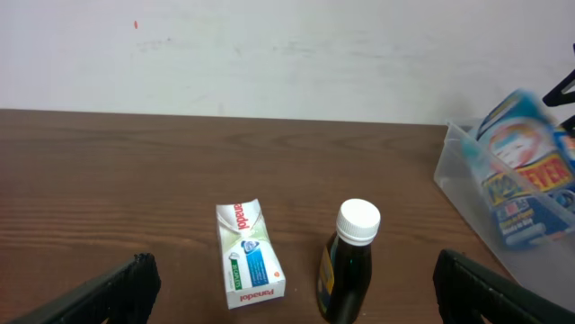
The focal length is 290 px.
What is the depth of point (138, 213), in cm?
35.0
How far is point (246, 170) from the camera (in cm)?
44.7
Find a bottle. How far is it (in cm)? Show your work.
Position in the image: (344, 277)
Edges: (322, 257), (371, 265)
Apparent span = sqrt((371 - 322)^2 + (265 - 257)^2) = 50 px
True span: about 4.0 cm
Depth = focal length * true span / apparent span = 290 * 4.0 / 50 = 23.2 cm
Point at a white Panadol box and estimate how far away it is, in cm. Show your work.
Position in the image: (254, 279)
Edges: (222, 257), (272, 249)
Apparent span = sqrt((272 - 222)^2 + (257 - 249)^2) = 51 px
True span: about 4.7 cm
Depth = focal length * true span / apparent span = 290 * 4.7 / 51 = 26.7 cm
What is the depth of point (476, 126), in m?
0.41
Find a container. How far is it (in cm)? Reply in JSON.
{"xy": [540, 265], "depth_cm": 28.0}
